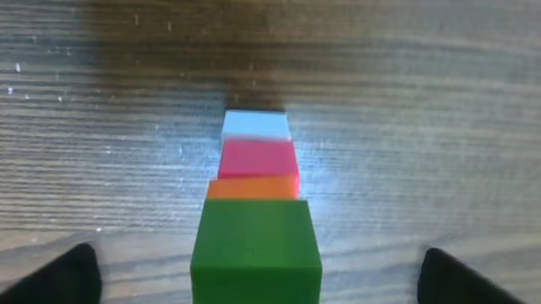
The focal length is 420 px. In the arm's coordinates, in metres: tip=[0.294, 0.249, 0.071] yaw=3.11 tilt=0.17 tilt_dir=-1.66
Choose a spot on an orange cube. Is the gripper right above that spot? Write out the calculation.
Orange cube: at (259, 187)
Going straight down, the gripper lands at: (257, 268)
Error right in the picture ≈ 0.001 m
Error up in the picture ≈ 0.009 m
Picture right, in the arm's axes = (cos(yaw), sin(yaw)) = (cos(3.11), sin(3.11)) = (-1.000, 0.032)
Picture up, in the arm's axes = (-sin(yaw), cos(yaw)) = (-0.032, -1.000)
Move = error right × picture right + error up × picture up = 0.001 × (-1.000, 0.032) + 0.009 × (-0.032, -1.000) = (-0.001, -0.009) m
New position = tip + move = (0.294, 0.249) + (-0.001, -0.009) = (0.293, 0.240) m
Length of the move = √((-0.001)² + (-0.009)²) = 0.009 m
Lined up (within 0.02 m)? 0.009 < 0.02, so yes
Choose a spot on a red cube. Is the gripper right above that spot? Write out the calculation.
Red cube: at (259, 157)
Going straight down, the gripper lands at: (257, 268)
Error right in the picture ≈ 0.001 m
Error up in the picture ≈ 0.010 m
Picture right, in the arm's axes = (cos(yaw), sin(yaw)) = (cos(3.11), sin(3.11)) = (-1.000, 0.032)
Picture up, in the arm's axes = (-sin(yaw), cos(yaw)) = (-0.032, -1.000)
Move = error right × picture right + error up × picture up = 0.001 × (-1.000, 0.032) + 0.010 × (-0.032, -1.000) = (-0.001, -0.010) m
New position = tip + move = (0.294, 0.249) + (-0.001, -0.010) = (0.293, 0.239) m
Length of the move = √((-0.001)² + (-0.010)²) = 0.010 m
Lined up (within 0.02 m)? 0.010 < 0.02, so yes
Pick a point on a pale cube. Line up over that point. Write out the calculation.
Pale cube: at (257, 126)
Going straight down, the gripper lands at: (257, 268)
Error right in the picture ≈ 0.000 m
Error up in the picture ≈ 0.013 m
Picture right, in the arm's axes = (cos(yaw), sin(yaw)) = (cos(3.11), sin(3.11)) = (-1.000, 0.032)
Picture up, in the arm's axes = (-sin(yaw), cos(yaw)) = (-0.032, -1.000)
Move = error right × picture right + error up × picture up = 0.000 × (-1.000, 0.032) + 0.013 × (-0.032, -1.000) = (0.000, -0.013) m
New position = tip + move = (0.294, 0.249) + (0.000, -0.013) = (0.294, 0.236) m
Length of the move = √(0.000² + (-0.013)²) = 0.013 m
Lined up already (within 0.02 m)? 0.013 < 0.02, so yes
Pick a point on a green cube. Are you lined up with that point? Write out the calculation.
Green cube: at (257, 276)
Going straight down, the gripper lands at: (257, 268)
Error right in the picture ≈ 0.001 m
Error up in the picture ≈ 0.007 m
Picture right, in the arm's axes = (cos(yaw), sin(yaw)) = (cos(3.11), sin(3.11)) = (-1.000, 0.032)
Picture up, in the arm's axes = (-sin(yaw), cos(yaw)) = (-0.032, -1.000)
Move = error right × picture right + error up × picture up = 0.001 × (-1.000, 0.032) + 0.007 × (-0.032, -1.000) = (-0.001, -0.007) m
New position = tip + move = (0.294, 0.249) + (-0.001, -0.007) = (0.293, 0.242) m
Length of the move = √((-0.001)² + (-0.007)²) = 0.007 m
Lined up (within 0.02 m)? 0.007 < 0.02, so yes
